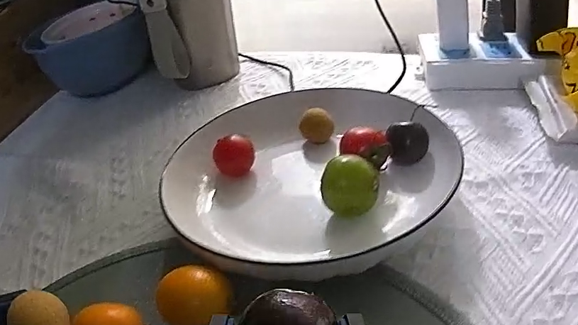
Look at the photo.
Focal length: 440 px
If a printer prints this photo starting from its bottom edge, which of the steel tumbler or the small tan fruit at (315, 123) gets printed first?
the small tan fruit

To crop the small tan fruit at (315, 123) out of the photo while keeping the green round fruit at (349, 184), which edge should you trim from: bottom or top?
top

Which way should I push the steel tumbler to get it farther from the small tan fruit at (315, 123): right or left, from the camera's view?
left

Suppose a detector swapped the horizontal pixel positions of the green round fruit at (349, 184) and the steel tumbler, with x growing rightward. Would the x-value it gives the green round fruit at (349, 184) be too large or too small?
too small

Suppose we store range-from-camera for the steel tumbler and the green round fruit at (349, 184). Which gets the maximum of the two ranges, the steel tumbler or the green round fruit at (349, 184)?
the steel tumbler

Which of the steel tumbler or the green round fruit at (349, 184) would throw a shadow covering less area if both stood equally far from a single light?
the green round fruit

